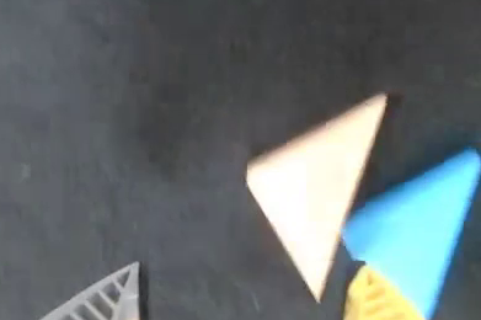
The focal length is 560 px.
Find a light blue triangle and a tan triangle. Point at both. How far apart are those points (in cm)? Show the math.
Light blue triangle: pixel (416, 223), depth: about 13.0 cm
Tan triangle: pixel (316, 185), depth: about 13.4 cm
Gap across the image: about 2.4 cm
Depth gap = 13.4 - 13.0 = 0.4 cm
Straight-line distance = sqrt(gap across the image^2 + depth gap^2) = sqrt(2.4^2 + 0.4^2) = 2.4 cm
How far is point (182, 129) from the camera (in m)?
0.14
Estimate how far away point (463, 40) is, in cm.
11.9
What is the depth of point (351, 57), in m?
0.12
